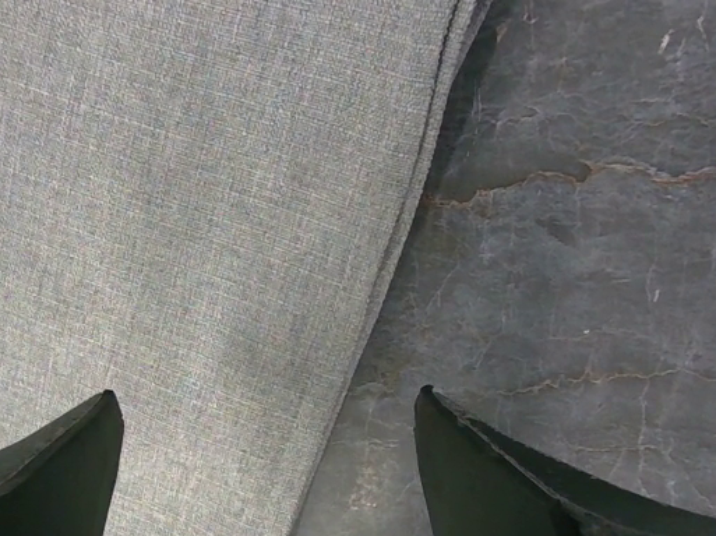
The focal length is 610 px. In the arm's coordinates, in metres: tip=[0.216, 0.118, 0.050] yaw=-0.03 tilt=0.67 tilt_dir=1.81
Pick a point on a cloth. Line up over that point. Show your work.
Cloth: at (43, 201)
Going straight down, the gripper lands at: (297, 357)
Gap right in the image ≈ -0.082 m
Gap up in the image ≈ 0.048 m
Image right, in the arm's axes = (cos(yaw), sin(yaw)) = (cos(-0.03), sin(-0.03)) = (1.000, -0.030)
Image up, in the arm's axes = (-sin(yaw), cos(yaw)) = (0.030, 1.000)
Move = gap right × image right + gap up × image up = -0.082 × (1.000, -0.030) + 0.048 × (0.030, 1.000) = (-0.081, 0.050) m
New position = tip + move = (0.216, 0.118) + (-0.081, 0.050) = (0.135, 0.168) m
Length of the move = √((-0.081)² + 0.050²) = 0.095 m
Lined up before moving (within 0.02 m)? 0.095 ≥ 0.02, so no
